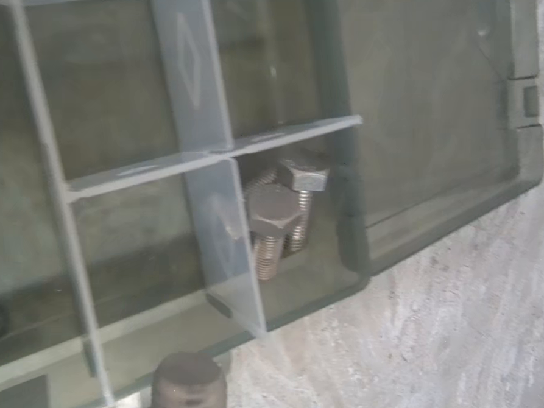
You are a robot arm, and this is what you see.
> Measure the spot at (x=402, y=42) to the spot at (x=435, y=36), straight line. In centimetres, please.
2.9 cm
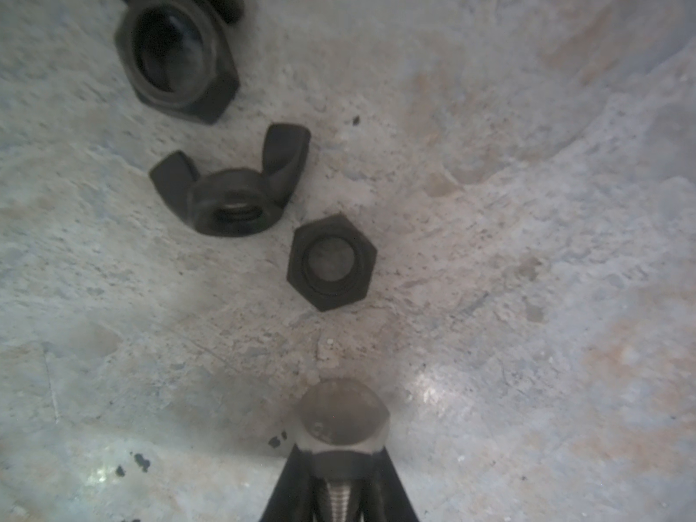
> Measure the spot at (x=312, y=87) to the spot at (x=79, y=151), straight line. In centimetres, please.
6.1 cm
